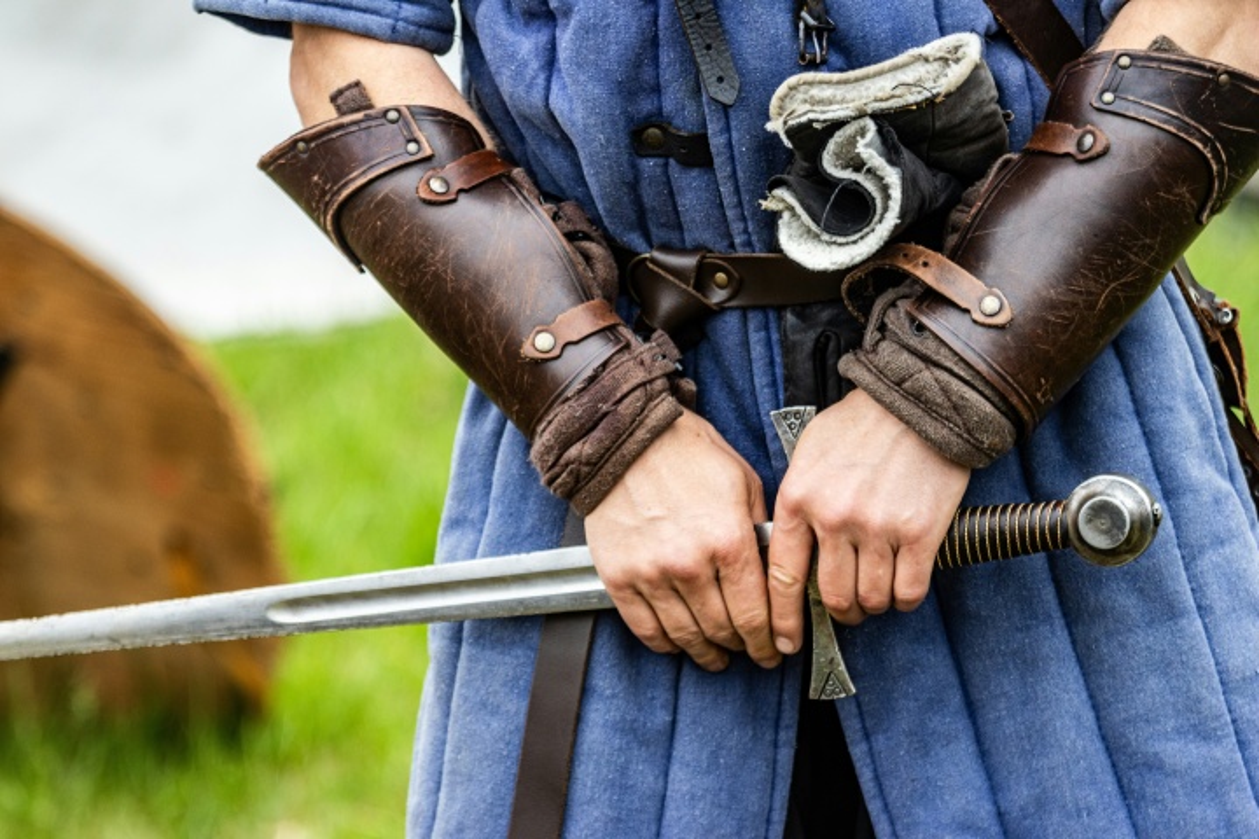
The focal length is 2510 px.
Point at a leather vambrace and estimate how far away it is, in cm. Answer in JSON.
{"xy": [490, 284], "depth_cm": 131.8}
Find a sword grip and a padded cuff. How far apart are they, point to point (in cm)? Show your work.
Sword grip: pixel (1058, 526), depth ≈ 124.0 cm
Padded cuff: pixel (929, 387), depth ≈ 124.3 cm
Offset in the image plane ≈ 9.4 cm
Depth offset = 124.3 − 124.0 = 0.3 cm
Distance = √(offset in the image plane² + depth offset²) = √(9.4² + 0.3²) = 9.4 cm
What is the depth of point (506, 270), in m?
1.32
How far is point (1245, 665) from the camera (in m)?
1.29
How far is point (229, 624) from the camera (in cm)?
143.8
